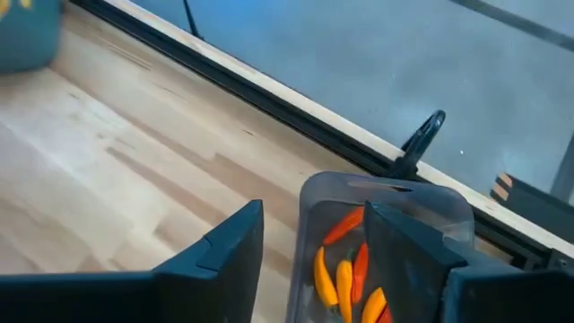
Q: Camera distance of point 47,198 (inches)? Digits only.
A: 12.9
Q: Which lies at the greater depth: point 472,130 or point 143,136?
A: point 472,130
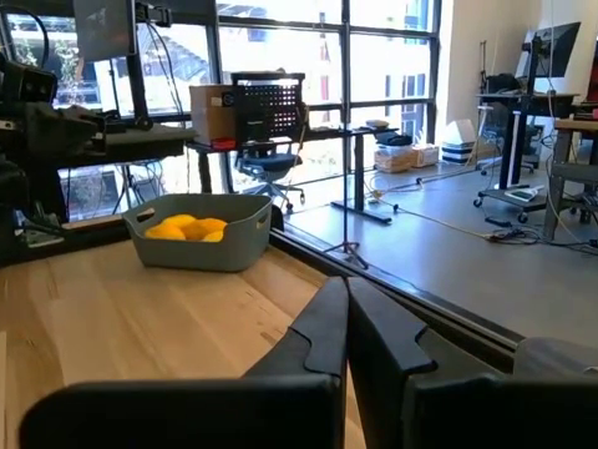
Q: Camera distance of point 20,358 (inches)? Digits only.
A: 15.9
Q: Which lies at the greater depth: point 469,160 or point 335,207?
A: point 469,160
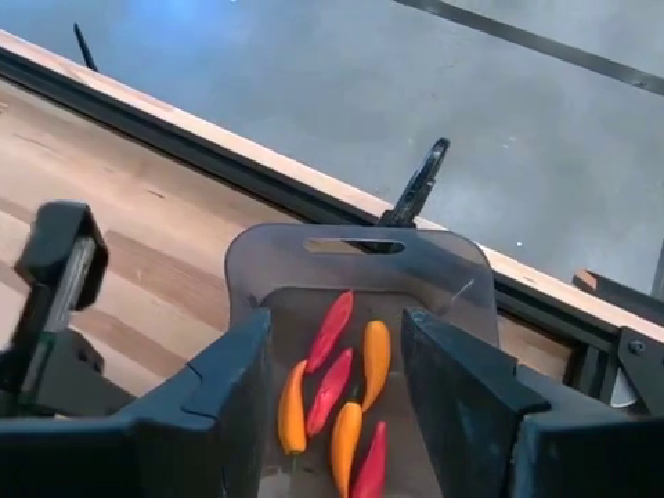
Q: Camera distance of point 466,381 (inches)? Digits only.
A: 2.9
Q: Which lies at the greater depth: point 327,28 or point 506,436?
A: point 327,28
